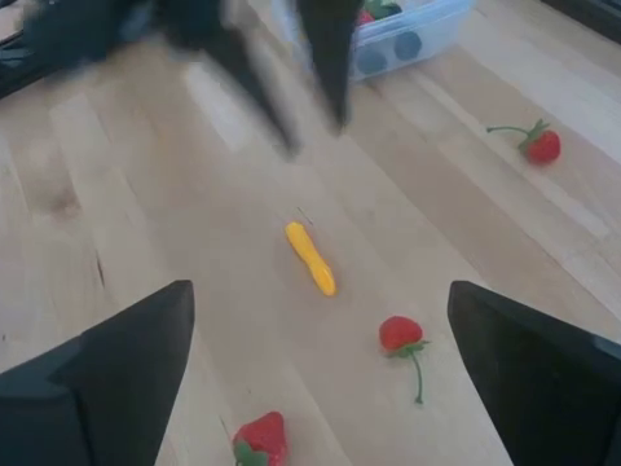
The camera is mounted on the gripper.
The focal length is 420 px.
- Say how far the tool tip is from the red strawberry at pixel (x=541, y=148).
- 283 mm.
